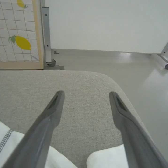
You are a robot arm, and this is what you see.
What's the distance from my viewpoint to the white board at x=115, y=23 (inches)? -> 34.3 inches.
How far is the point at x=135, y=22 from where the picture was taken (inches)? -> 35.2 inches.
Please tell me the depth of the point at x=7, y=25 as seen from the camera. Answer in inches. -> 23.6 inches.
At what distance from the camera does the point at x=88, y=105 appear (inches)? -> 10.4 inches.
